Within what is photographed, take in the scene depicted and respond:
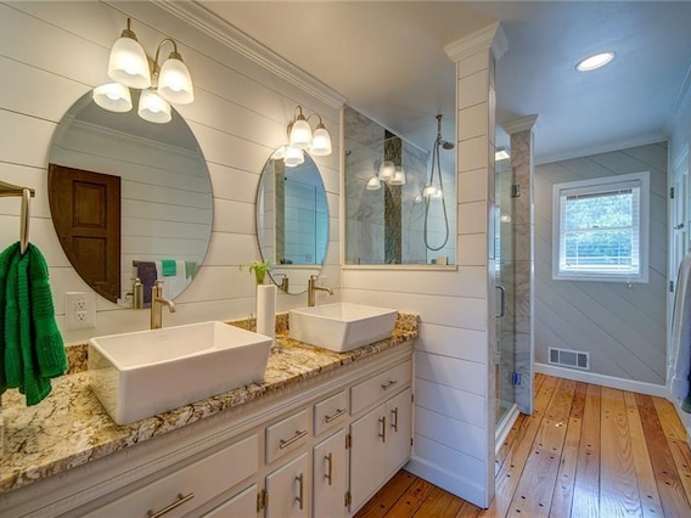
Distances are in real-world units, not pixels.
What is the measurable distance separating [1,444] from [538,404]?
11.6ft

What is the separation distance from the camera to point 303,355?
1.45 meters

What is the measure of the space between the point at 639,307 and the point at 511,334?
1.48 metres

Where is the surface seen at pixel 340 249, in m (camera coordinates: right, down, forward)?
(-0.05, -0.07, 2.31)

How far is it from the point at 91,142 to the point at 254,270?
0.86 meters

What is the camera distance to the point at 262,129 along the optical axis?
5.84ft

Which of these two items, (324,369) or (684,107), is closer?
(324,369)

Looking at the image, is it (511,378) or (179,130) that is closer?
(179,130)

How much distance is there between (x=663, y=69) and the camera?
204cm

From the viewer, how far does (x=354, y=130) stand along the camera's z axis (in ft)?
7.92

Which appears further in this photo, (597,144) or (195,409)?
(597,144)

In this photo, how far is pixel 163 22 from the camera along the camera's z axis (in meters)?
1.37

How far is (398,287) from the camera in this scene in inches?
78.9

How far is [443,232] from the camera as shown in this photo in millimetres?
2329

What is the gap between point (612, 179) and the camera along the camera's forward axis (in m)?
3.36

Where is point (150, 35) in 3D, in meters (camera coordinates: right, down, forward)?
(-0.84, -0.96, 1.33)

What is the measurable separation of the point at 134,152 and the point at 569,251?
13.4ft

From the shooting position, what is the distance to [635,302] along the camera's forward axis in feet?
10.7

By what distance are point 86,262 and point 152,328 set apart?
35cm

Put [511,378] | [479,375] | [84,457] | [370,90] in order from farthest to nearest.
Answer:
[511,378] → [370,90] → [479,375] → [84,457]

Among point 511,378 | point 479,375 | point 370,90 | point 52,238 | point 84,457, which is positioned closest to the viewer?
point 84,457

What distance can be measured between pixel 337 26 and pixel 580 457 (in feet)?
9.79

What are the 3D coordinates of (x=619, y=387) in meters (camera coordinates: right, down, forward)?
(2.70, 1.27, 3.31)
